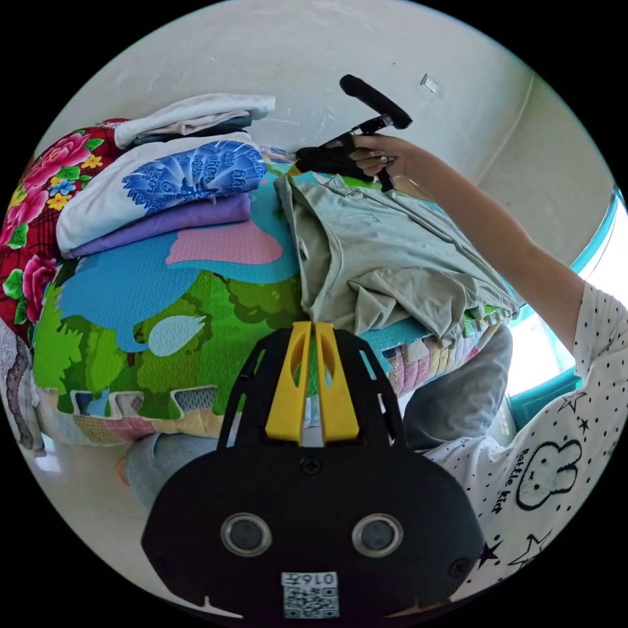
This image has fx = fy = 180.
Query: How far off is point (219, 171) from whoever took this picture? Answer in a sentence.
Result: In this image, the depth of point (219, 171) is roughly 20.5 centimeters.
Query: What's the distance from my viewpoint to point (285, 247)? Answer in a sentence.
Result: The distance between the lens and point (285, 247) is 31.2 centimeters.
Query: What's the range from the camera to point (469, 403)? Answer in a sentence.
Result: The estimated depth of point (469, 403) from the camera is 40.4 centimeters.
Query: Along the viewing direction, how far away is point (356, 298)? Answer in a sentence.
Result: From the viewpoint of this photo, point (356, 298) is 28.6 centimeters away.
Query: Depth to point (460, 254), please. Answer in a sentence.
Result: Measured from the camera, point (460, 254) is 53.7 centimeters away.
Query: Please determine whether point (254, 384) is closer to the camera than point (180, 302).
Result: Yes.
